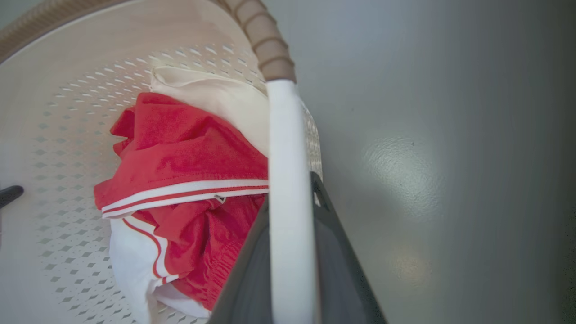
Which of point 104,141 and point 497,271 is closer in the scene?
point 497,271

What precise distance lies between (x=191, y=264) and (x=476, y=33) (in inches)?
11.78

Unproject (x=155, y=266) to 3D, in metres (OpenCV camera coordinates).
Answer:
(-0.103, 0.083, 0.169)

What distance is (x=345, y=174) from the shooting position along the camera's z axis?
21.2 centimetres

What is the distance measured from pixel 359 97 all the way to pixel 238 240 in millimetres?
168

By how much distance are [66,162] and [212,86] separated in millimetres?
177

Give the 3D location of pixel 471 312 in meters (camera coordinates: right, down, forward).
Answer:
(0.155, 0.127, 0.173)

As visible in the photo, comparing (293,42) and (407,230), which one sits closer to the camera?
(407,230)

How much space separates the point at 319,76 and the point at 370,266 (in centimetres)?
19.3

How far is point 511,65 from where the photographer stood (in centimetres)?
16.8

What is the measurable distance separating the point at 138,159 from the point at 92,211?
5.22 inches

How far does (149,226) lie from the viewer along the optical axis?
6.91 inches

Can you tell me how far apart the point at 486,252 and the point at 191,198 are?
0.23m

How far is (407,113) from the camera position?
19.7cm

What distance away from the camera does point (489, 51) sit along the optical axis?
0.570ft

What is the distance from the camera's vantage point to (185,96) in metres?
0.17

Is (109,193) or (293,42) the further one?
(293,42)

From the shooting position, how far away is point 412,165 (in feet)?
0.64

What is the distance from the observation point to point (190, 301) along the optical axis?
0.586 feet

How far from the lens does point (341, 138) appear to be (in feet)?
0.70

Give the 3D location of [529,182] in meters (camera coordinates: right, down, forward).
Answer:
(0.191, 0.016, 0.162)
